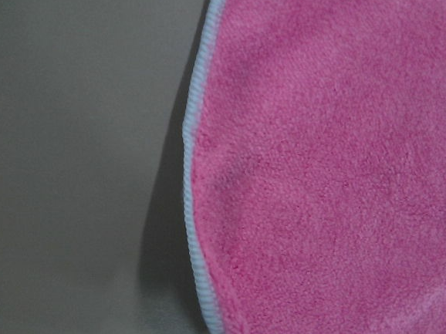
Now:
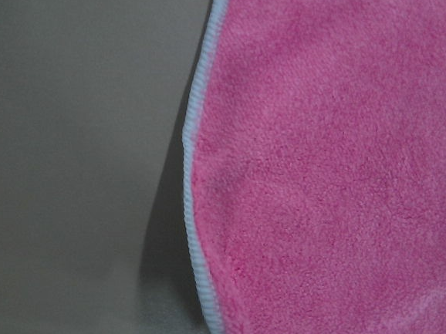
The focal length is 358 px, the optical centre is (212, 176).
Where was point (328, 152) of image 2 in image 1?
[329, 147]
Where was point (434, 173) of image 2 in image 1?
[439, 168]
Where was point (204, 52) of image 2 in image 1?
[203, 43]
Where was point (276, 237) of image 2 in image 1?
[276, 234]
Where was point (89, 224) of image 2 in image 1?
[85, 219]
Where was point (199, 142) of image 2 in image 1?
[199, 137]
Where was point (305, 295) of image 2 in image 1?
[306, 293]
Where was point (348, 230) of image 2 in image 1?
[350, 227]
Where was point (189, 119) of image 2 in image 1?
[189, 113]
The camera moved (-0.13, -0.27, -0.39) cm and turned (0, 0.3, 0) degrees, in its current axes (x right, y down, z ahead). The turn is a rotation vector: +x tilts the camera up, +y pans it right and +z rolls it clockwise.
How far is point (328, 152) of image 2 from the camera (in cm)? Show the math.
Same point in image 1: (329, 147)
Lens distortion: small
Corrected for the turn = (329, 147) rotated by (0, -0.3, 0) degrees = (327, 147)
Disparity in y = 147 - 152 = -5 px, too small to triangulate
Depth by eye ≈ 17.5 cm
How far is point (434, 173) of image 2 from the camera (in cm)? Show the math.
Same point in image 1: (439, 168)
Lens distortion: small
Corrected for the turn = (439, 168) rotated by (0, -0.3, 0) degrees = (436, 168)
Disparity in y = 168 - 173 = -5 px, too small to triangulate
Depth by eye ≈ 19.3 cm
